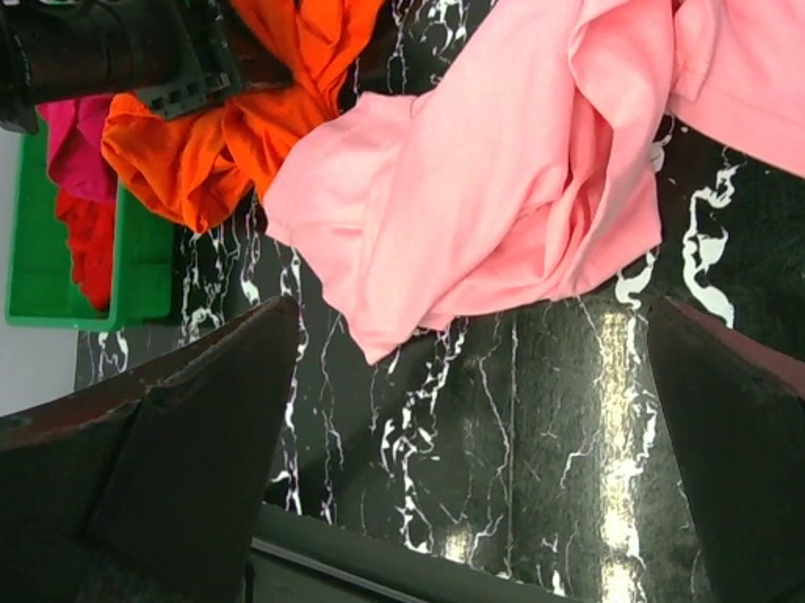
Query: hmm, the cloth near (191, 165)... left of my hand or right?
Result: Left
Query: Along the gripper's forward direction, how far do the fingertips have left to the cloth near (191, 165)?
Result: 298 millimeters
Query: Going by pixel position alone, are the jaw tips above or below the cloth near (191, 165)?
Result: Below
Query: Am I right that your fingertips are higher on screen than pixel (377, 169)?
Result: No
